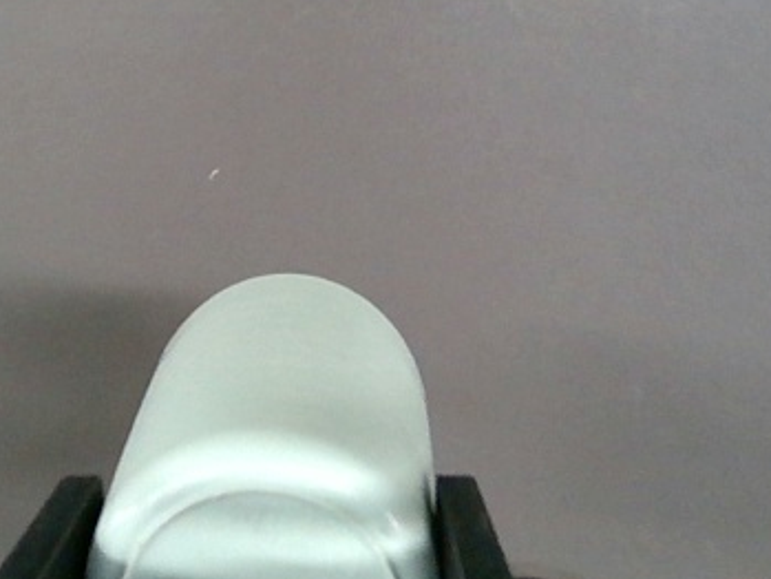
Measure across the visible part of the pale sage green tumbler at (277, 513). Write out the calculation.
True size ≈ 5.2 cm
Edge pixels: (102, 513), (429, 513)
Size in the image = 429 - 102 = 327 px
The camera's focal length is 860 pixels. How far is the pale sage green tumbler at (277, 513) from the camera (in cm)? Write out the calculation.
Depth = focal length × true size / size in the image = 860 × 5.2 / 327 = 13.7 cm
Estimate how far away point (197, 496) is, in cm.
12.8
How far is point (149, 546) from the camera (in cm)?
12.9
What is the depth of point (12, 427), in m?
0.404
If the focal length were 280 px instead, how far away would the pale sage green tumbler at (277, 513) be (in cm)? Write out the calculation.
Depth = focal length × true size / size in the image = 280 × 5.2 / 327 = 4.5 cm
